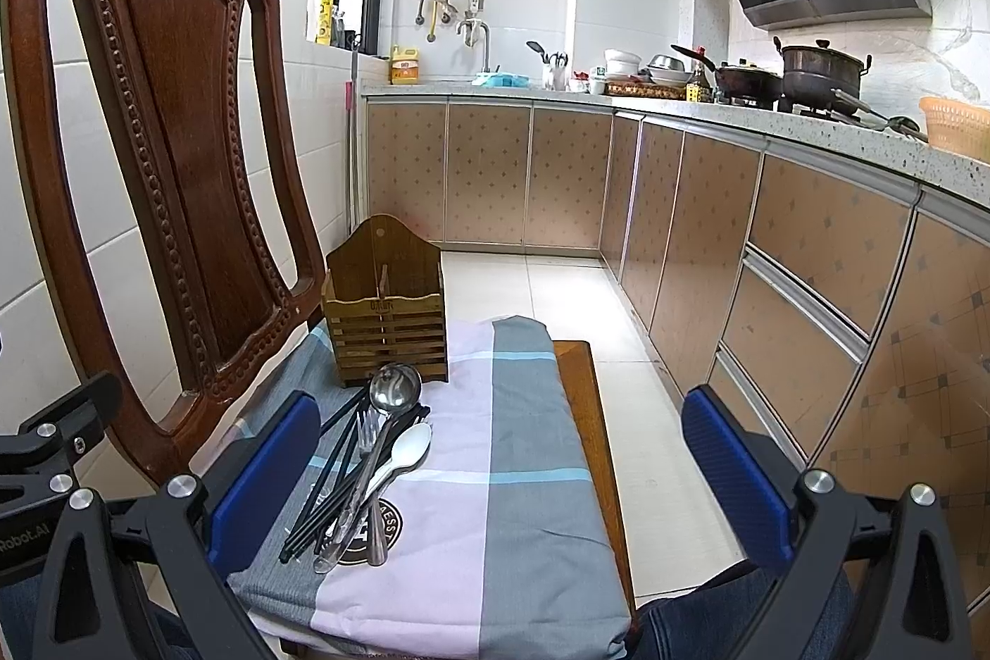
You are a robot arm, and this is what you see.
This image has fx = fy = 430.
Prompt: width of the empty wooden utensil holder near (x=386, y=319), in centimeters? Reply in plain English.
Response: The breadth of the empty wooden utensil holder near (x=386, y=319) is about 14.0 cm.

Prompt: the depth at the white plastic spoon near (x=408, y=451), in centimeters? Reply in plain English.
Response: The depth of the white plastic spoon near (x=408, y=451) is 40.9 cm.

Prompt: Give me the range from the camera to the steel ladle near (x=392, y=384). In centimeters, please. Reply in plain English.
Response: The steel ladle near (x=392, y=384) is at a depth of 48.2 cm.

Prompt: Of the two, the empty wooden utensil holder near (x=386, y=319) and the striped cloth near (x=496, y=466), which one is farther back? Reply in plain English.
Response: Of the empty wooden utensil holder near (x=386, y=319) and the striped cloth near (x=496, y=466), the camera is farther from the empty wooden utensil holder.

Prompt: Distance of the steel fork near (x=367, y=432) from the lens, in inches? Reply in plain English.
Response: From the lens, the steel fork near (x=367, y=432) is about 17.4 in away.

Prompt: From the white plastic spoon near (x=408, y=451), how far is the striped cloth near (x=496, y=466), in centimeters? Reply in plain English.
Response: The distance from the white plastic spoon near (x=408, y=451) to the striped cloth near (x=496, y=466) is 9.1 cm.

